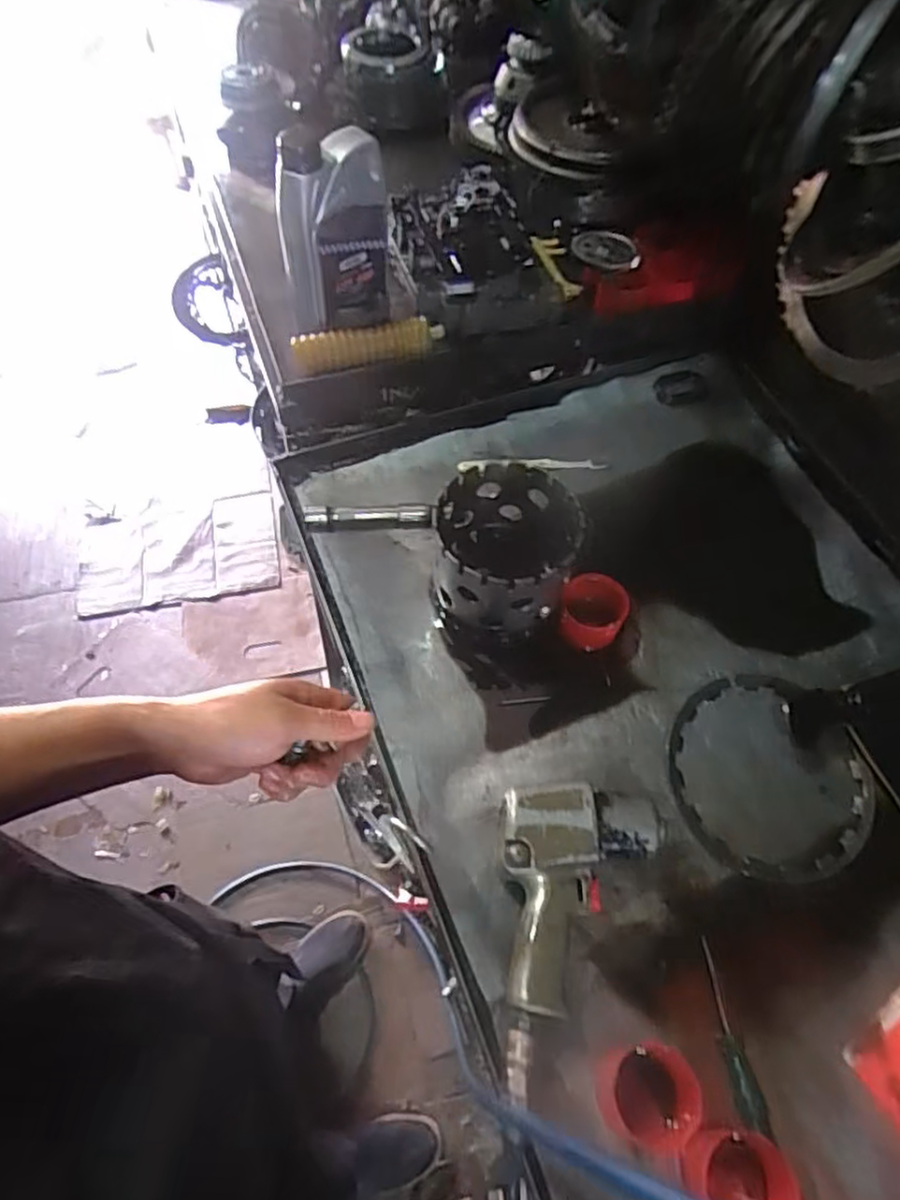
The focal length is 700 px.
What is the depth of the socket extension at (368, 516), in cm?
81.9
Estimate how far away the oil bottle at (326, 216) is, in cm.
89.0
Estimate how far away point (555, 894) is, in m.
0.54
